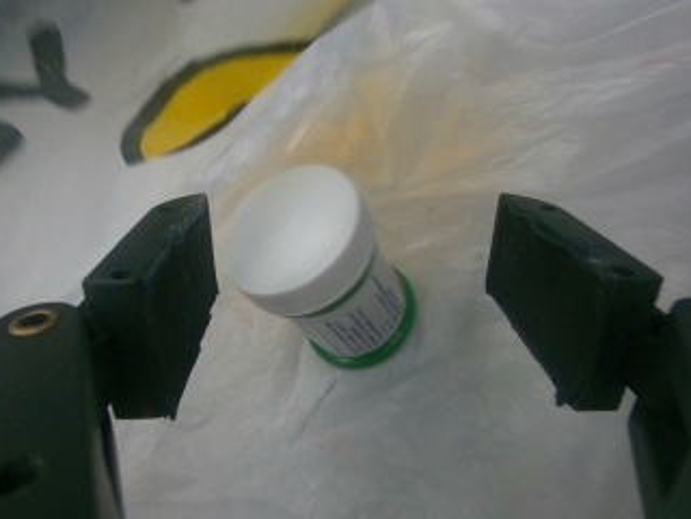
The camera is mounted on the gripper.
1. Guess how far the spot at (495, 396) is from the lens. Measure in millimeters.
133 mm
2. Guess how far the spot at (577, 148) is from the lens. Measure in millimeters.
166 mm
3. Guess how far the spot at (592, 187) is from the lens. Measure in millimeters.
156 mm
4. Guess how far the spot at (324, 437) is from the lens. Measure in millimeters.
145 mm
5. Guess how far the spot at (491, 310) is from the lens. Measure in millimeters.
147 mm
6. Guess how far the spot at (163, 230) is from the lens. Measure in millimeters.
92 mm
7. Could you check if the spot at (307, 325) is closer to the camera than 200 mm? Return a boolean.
True
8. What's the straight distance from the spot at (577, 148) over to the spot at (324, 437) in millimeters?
130 mm
